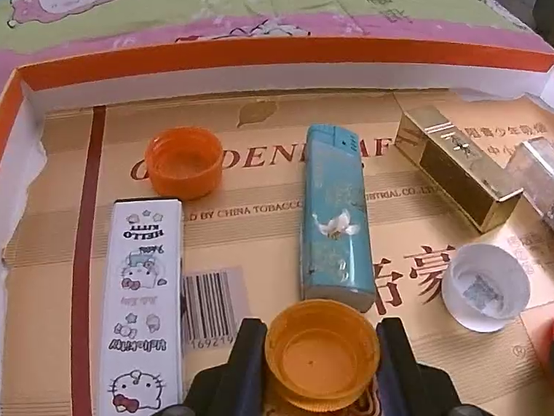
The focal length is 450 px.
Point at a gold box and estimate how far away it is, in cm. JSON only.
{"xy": [464, 172], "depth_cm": 16.9}
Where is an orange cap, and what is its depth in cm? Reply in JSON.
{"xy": [319, 346], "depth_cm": 12.1}
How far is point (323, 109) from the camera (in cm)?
20.7
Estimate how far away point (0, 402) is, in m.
0.10
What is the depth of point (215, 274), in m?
0.14
